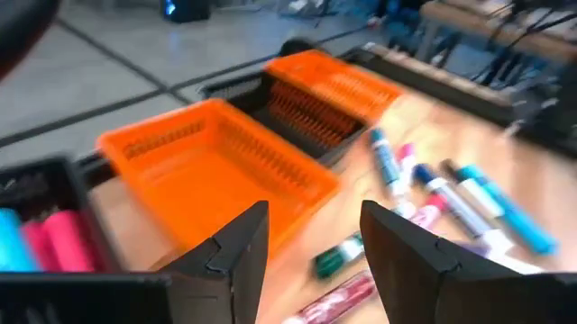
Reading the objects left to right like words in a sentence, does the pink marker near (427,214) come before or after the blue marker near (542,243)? Before
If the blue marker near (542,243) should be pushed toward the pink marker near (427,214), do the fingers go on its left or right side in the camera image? Right
